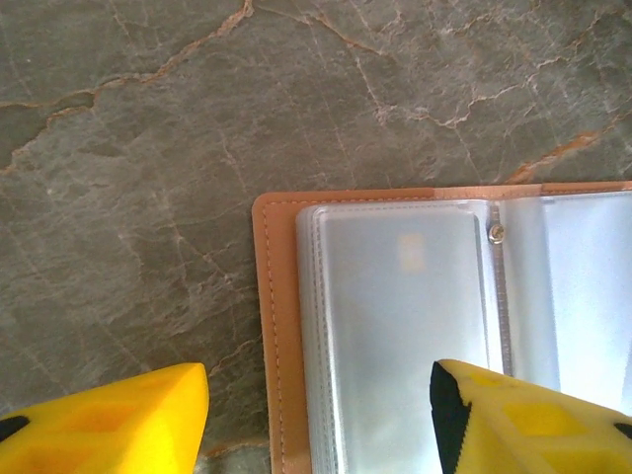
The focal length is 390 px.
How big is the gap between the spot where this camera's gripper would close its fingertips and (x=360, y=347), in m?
0.019

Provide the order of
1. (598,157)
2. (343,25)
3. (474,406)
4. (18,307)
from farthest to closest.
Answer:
(598,157), (343,25), (18,307), (474,406)

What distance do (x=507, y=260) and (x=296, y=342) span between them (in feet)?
0.232

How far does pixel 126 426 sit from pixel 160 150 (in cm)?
7.1

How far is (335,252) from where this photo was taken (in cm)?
10.6

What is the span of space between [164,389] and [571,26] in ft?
0.604

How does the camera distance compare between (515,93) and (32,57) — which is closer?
(32,57)

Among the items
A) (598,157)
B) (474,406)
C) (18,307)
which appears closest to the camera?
(474,406)

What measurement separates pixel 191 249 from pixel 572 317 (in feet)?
0.405

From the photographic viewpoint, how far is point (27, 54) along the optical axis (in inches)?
3.92

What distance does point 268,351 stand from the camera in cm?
10.8

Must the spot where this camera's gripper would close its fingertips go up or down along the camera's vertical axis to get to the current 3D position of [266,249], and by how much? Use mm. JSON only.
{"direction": "up", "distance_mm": 31}

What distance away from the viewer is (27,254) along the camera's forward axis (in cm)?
9.8

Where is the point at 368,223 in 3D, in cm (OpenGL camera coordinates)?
(1.6, 0.4, -10.8)

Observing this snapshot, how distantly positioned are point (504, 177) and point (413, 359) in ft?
0.239

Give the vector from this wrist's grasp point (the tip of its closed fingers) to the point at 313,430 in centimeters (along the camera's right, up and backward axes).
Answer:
(-0.1, -1.7, -1.1)

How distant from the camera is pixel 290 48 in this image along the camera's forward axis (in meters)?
0.118

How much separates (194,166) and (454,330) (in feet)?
0.294

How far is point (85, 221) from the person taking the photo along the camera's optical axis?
10.1 cm

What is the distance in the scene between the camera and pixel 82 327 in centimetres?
10.0

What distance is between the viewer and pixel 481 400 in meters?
0.069

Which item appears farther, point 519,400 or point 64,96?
point 64,96

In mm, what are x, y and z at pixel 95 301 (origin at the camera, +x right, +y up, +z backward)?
(-57, -17, -101)

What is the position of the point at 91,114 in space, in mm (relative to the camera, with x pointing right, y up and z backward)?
(-59, 33, -103)

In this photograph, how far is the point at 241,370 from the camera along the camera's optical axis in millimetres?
110

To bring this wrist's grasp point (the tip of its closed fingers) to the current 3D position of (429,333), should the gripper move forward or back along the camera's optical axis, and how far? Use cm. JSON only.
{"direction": "forward", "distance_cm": 1.9}
